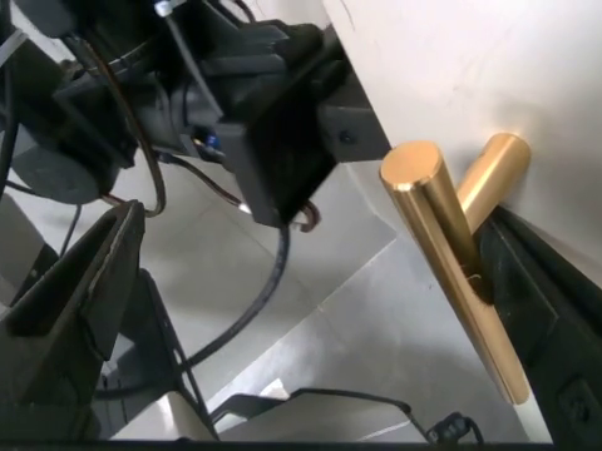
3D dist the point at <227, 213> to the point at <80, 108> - 44.8 centimeters
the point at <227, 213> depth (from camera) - 66.5 centimeters
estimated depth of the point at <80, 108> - 21.9 centimeters
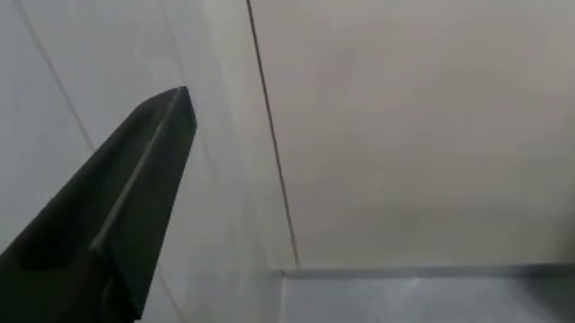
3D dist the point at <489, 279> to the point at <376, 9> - 48.3 centimeters
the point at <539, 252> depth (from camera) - 64.9 centimeters
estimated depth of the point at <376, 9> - 40.8 centimeters
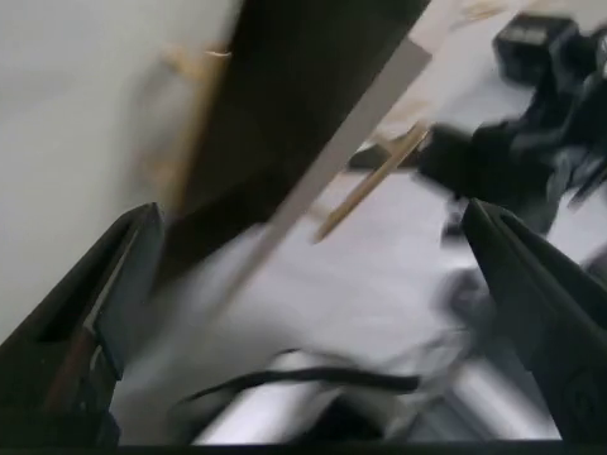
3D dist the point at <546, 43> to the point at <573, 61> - 2.1 centimeters
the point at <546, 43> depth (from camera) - 27.4 centimeters
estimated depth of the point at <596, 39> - 26.4 centimeters
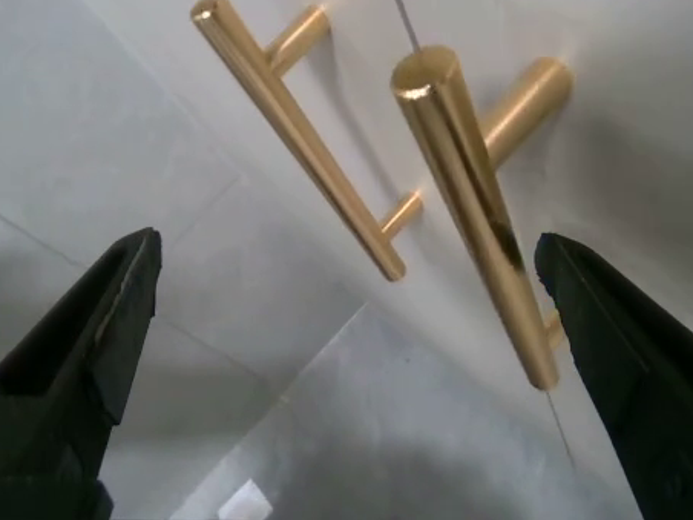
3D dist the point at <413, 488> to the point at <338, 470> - 13.2 centimeters
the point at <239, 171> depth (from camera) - 57.9 centimeters
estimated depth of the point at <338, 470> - 80.4 centimeters
